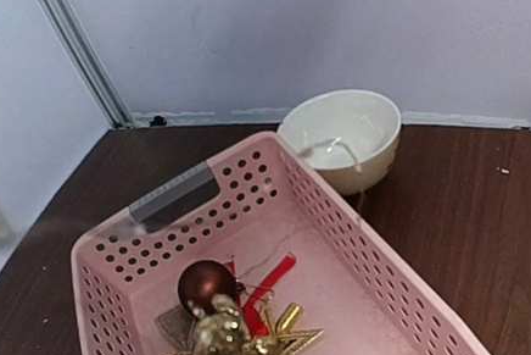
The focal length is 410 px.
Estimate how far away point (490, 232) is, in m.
0.325
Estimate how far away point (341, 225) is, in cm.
29.2
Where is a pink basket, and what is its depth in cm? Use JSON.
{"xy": [393, 338], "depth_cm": 28.1}
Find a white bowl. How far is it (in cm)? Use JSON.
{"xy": [339, 125], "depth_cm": 41.3}
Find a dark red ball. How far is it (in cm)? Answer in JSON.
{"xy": [203, 279], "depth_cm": 30.8}
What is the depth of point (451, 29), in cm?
41.1
